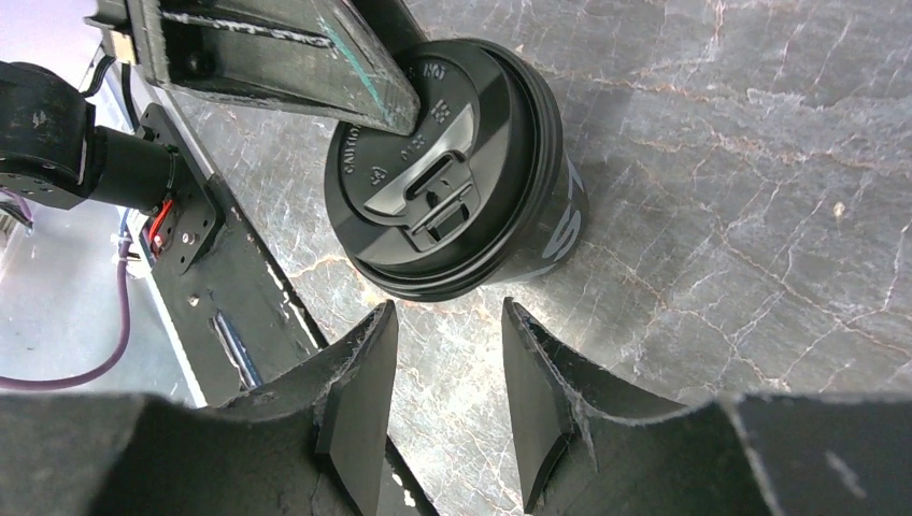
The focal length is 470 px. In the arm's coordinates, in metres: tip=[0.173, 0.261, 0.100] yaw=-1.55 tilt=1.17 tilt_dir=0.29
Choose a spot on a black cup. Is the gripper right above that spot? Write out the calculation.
Black cup: at (457, 206)
Going straight down, the gripper lands at: (448, 311)
Gap right in the image ≈ 0.012 m
Gap up in the image ≈ 0.029 m
Image right, in the arm's axes = (cos(yaw), sin(yaw)) = (cos(-1.55), sin(-1.55)) = (0.021, -1.000)
Image up, in the arm's axes = (-sin(yaw), cos(yaw)) = (1.000, 0.021)
Move = gap right × image right + gap up × image up = 0.012 × (0.021, -1.000) + 0.029 × (1.000, 0.021) = (0.029, -0.011) m
New position = tip + move = (0.173, 0.261) + (0.029, -0.011) = (0.202, 0.250) m
Length of the move = √(0.029² + (-0.011)²) = 0.031 m
Lined up (within 0.02 m)? 0.031 ≥ 0.02, so no
